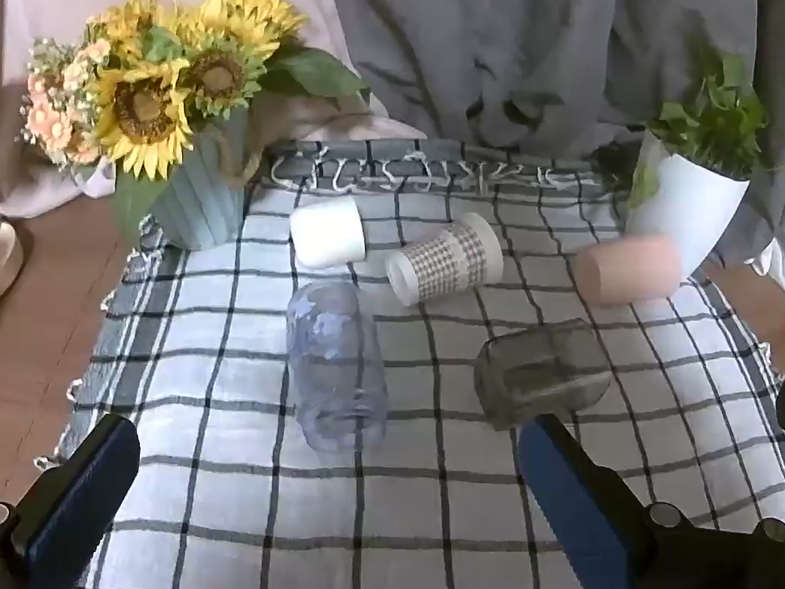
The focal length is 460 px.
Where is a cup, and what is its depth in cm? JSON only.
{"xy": [461, 256], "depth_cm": 40.3}
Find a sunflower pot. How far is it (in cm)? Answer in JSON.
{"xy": [198, 212], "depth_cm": 46.5}
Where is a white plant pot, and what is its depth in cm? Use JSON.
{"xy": [686, 201], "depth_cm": 37.4}
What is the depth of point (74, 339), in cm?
41.6
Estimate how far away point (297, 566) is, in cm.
26.3
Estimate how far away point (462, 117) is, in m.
0.539
